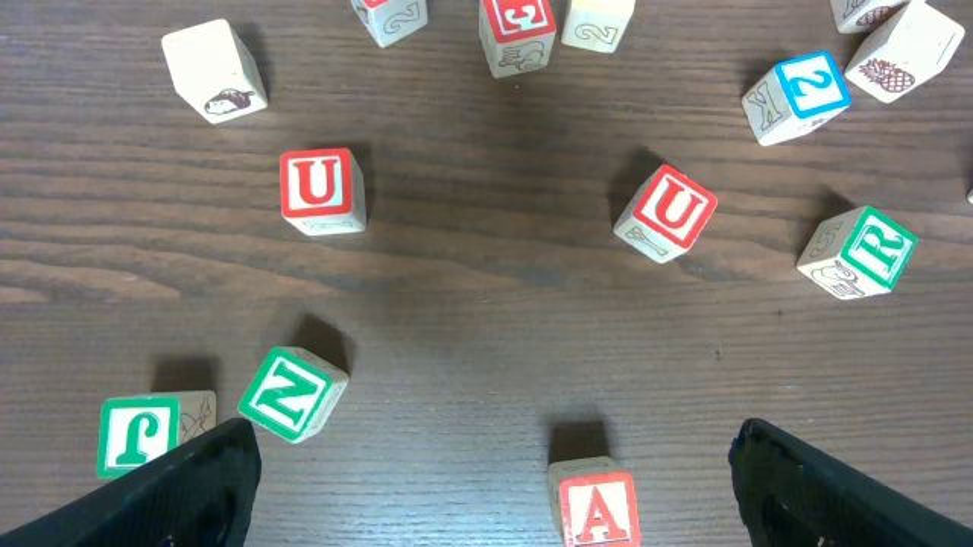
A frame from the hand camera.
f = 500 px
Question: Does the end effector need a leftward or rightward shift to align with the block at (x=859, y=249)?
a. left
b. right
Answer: b

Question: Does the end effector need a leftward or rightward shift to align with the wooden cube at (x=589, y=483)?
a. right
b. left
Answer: a

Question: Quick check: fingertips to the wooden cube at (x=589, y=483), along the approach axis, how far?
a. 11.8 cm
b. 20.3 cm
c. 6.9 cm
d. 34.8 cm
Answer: c

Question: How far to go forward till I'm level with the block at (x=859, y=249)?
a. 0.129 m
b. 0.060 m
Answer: a

